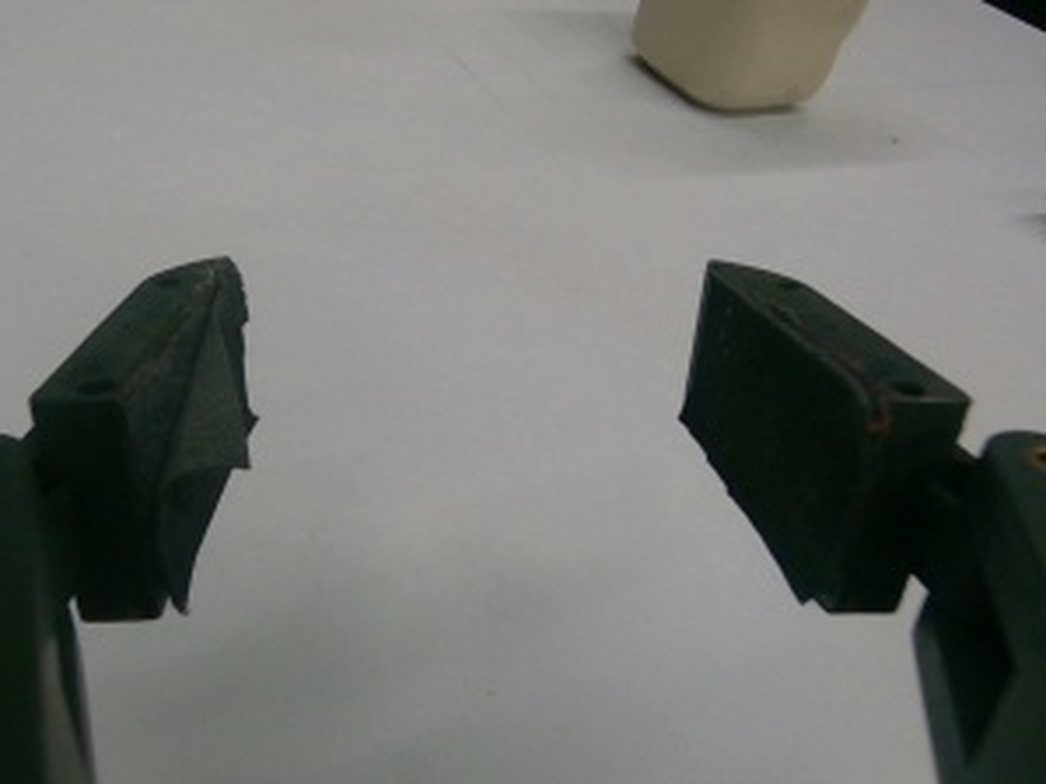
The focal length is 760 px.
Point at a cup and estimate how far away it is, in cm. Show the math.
Location: (757, 26)
Opposite edges: (634, 28), (851, 28)
Size in the image = 851 - 634 = 217 px
Actual size: about 9.8 cm
Depth = focal length * actual size / size in the image = 760 * 9.8 / 217 = 34.3 cm
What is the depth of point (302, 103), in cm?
29.9
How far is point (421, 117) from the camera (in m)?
0.31
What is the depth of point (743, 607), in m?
0.17
